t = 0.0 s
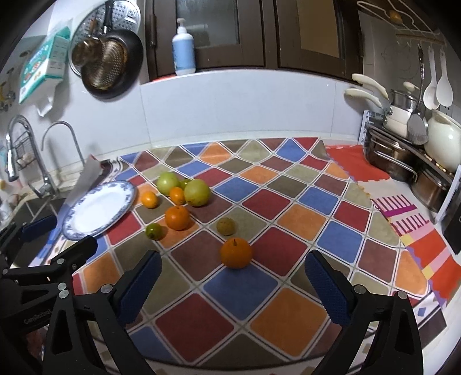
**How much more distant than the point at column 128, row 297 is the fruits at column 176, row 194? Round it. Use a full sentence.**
In this image, the fruits at column 176, row 194 are behind the point at column 128, row 297 by roughly 26 cm.

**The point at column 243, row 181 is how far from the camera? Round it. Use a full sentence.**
The z-distance from the camera to the point at column 243, row 181 is 39 cm.

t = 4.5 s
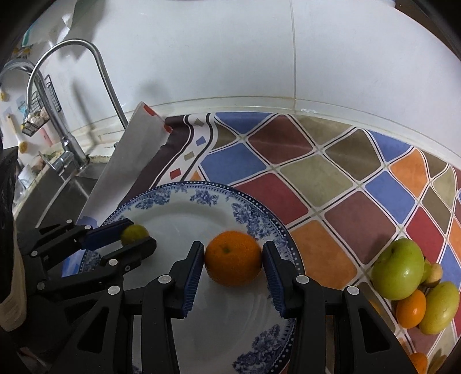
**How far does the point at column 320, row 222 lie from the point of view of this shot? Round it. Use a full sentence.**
From the lens, the point at column 320, row 222 is about 15 cm away.

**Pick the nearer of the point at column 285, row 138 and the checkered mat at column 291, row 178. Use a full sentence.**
Comparing the point at column 285, row 138 and the checkered mat at column 291, row 178, the smaller distance from the camera belongs to the checkered mat at column 291, row 178.

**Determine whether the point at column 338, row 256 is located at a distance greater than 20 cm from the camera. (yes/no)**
No.

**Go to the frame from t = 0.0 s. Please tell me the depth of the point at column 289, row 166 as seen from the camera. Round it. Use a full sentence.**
The distance between the camera and the point at column 289, row 166 comes out to 44 cm.

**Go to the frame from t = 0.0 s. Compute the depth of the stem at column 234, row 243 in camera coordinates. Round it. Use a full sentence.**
The stem at column 234, row 243 is at a depth of 21 cm.

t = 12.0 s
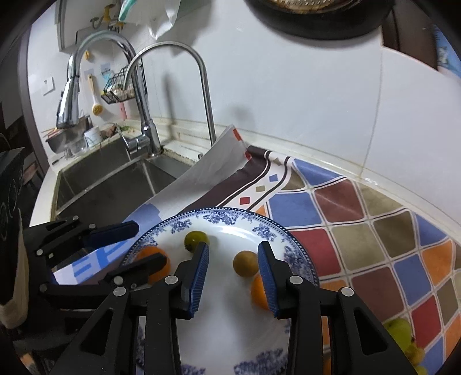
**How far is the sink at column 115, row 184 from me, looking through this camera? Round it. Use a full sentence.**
The distance between the lens and the sink at column 115, row 184 is 38 cm.

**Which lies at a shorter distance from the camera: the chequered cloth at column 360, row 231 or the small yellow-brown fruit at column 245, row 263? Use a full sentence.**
Of the chequered cloth at column 360, row 231 and the small yellow-brown fruit at column 245, row 263, the one in front from the camera's view is the small yellow-brown fruit.

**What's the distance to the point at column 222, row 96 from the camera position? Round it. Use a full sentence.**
From the look of it, the point at column 222, row 96 is 32 cm from the camera.

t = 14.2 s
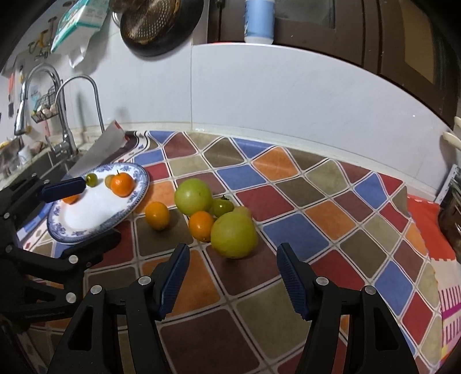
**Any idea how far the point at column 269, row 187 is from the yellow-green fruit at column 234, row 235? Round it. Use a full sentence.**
The direct distance between the point at column 269, row 187 and the yellow-green fruit at column 234, row 235 works out to 15 cm.

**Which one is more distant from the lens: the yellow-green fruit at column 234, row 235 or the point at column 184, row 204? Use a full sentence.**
In terms of distance to the camera, between the yellow-green fruit at column 234, row 235 and the point at column 184, row 204 the larger belongs to the point at column 184, row 204.

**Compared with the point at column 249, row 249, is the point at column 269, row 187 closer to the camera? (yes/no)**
No.

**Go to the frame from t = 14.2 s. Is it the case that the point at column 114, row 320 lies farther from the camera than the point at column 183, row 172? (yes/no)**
No.

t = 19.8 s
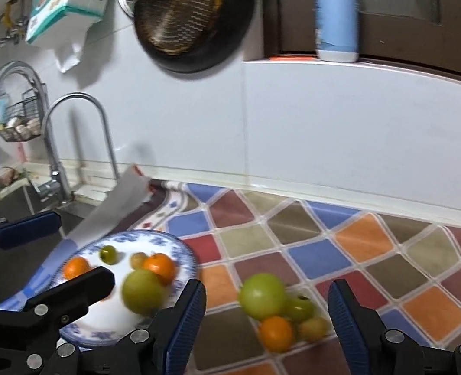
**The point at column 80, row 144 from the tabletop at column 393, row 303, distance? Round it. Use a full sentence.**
The point at column 80, row 144 and the tabletop at column 393, row 303 are 77 cm apart.

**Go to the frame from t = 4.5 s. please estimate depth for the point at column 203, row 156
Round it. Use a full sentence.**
Looking through the camera, the point at column 203, row 156 is about 24 cm away.

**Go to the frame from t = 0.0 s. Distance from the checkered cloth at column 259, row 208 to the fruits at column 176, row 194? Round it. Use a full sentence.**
The real-world distance between the fruits at column 176, row 194 and the checkered cloth at column 259, row 208 is approximately 15 cm.

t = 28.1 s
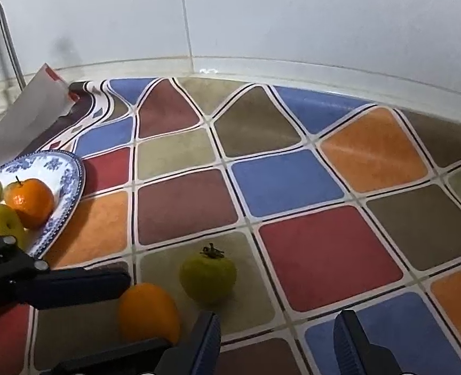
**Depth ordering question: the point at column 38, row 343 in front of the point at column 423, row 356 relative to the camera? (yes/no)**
No.

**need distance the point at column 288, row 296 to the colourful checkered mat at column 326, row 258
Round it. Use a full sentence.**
In the real scene, the point at column 288, row 296 and the colourful checkered mat at column 326, row 258 are separated by 3 cm, point to point.

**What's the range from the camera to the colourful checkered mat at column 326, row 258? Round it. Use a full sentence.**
The estimated depth of the colourful checkered mat at column 326, row 258 from the camera is 18 cm.

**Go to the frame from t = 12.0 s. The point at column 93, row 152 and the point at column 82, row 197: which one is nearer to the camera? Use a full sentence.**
Of the point at column 93, row 152 and the point at column 82, row 197, the one in front from the camera's view is the point at column 82, row 197.

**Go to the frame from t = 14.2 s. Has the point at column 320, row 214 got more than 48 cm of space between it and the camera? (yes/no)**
No.

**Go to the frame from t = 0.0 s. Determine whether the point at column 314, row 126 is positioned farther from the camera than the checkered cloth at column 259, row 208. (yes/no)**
Yes.

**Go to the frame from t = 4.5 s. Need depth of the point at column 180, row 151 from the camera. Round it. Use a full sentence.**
Relative to the camera, the point at column 180, row 151 sits at a depth of 26 cm.

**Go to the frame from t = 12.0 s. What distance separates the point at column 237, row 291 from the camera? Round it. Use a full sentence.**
The depth of the point at column 237, row 291 is 16 cm.

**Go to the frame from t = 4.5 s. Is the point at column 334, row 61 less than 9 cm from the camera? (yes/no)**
No.

